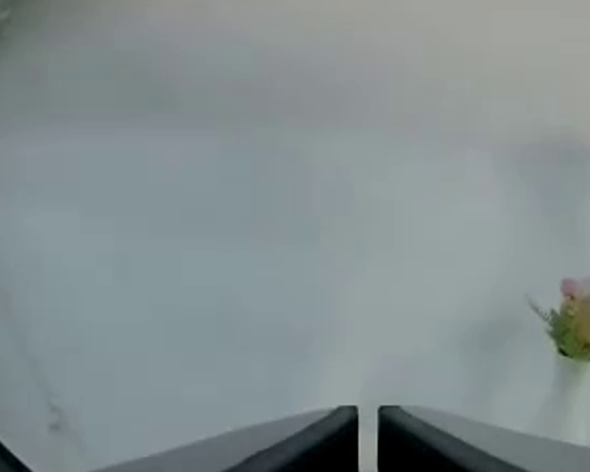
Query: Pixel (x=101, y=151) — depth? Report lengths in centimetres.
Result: approximately 86.8 centimetres
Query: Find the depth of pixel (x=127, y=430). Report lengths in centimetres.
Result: approximately 72.5 centimetres
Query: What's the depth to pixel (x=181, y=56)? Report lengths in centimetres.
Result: approximately 82.0 centimetres
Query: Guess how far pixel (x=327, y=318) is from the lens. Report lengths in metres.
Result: approximately 0.596 metres
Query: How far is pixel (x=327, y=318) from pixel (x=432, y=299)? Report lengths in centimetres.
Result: approximately 19.9 centimetres
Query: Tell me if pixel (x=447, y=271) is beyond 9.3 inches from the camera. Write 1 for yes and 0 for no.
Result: 1
